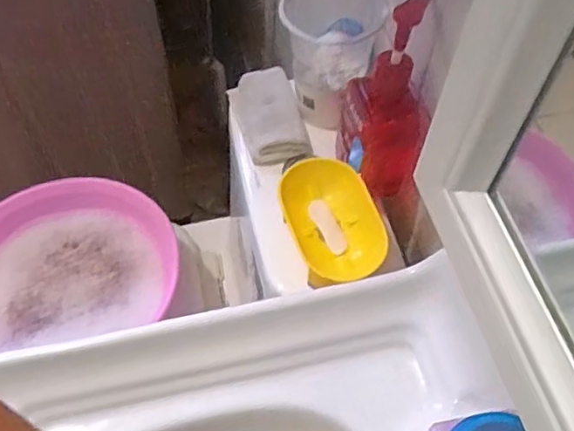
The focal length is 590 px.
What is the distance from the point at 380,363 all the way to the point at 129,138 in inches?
32.18

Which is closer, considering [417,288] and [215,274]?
[417,288]

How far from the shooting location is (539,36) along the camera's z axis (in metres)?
0.199

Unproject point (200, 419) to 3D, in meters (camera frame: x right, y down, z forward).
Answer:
(-0.082, 0.191, 0.552)

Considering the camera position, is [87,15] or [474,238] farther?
[87,15]

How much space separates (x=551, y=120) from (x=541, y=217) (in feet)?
3.716

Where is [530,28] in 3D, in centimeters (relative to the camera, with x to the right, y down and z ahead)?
(8.2, -6.3, 20.0)

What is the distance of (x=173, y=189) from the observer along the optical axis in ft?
4.126

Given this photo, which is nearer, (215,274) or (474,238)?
(474,238)

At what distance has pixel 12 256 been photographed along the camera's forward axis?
0.898m

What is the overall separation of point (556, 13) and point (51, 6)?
37.65 inches

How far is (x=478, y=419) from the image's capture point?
16.23 inches

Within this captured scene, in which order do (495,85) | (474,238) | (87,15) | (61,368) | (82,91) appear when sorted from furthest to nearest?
(82,91), (87,15), (61,368), (474,238), (495,85)

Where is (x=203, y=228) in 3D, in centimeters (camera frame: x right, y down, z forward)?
(-15.7, 2.4, 111.4)

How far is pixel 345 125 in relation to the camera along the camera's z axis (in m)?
0.675

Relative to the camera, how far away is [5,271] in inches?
34.78

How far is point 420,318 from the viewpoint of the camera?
57.1 cm

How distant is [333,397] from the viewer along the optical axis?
1.846 ft

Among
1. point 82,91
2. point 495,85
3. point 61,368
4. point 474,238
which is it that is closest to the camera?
point 495,85

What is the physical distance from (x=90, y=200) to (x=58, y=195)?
0.048 metres

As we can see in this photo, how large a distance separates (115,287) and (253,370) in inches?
16.02

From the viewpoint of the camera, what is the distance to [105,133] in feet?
3.916

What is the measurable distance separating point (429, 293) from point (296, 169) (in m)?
0.199
